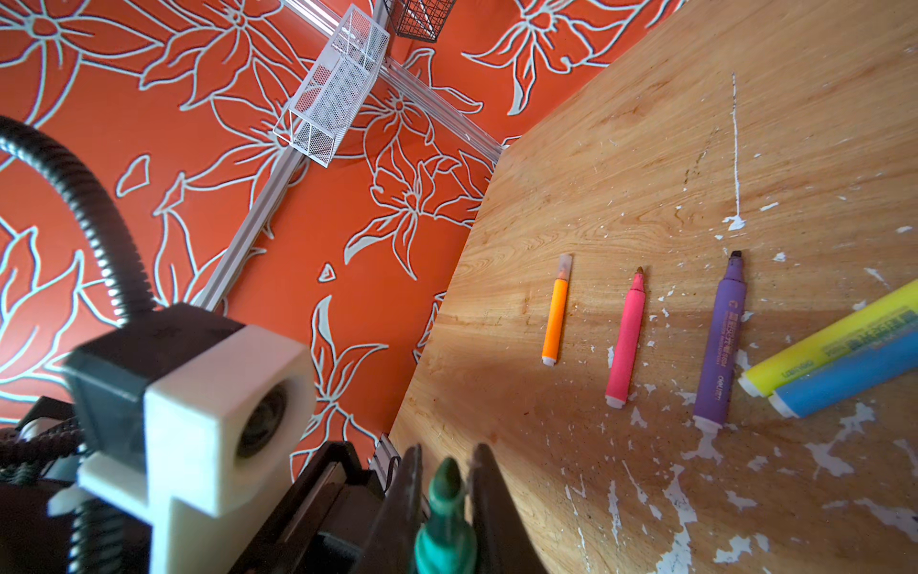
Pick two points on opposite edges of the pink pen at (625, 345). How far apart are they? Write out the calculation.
Physical size ≈ 12.3 cm
Edges: (614, 407), (640, 267)
Size in pixels = √((640 - 614)² + (407 - 267)²) = 142 px
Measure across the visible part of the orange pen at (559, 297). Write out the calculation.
Physical size ≈ 13.6 cm
Edges: (548, 365), (567, 254)
Size in pixels = √((567 - 548)² + (365 - 254)²) = 113 px
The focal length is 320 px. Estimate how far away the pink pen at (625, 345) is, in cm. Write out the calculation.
Depth = focal length · physical size / size in pixels = 320 · 12.3 / 142 = 27.7 cm
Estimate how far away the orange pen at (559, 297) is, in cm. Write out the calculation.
Depth = focal length · physical size / size in pixels = 320 · 13.6 / 113 = 38.5 cm
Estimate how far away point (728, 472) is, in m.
0.193
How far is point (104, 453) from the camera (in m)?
0.074
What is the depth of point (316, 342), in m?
0.681
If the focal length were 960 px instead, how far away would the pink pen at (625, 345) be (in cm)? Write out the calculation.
Depth = focal length · physical size / size in pixels = 960 · 12.3 / 142 = 83.2 cm
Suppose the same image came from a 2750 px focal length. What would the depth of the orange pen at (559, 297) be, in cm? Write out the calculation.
Depth = focal length · physical size / size in pixels = 2750 · 13.6 / 113 = 331.0 cm
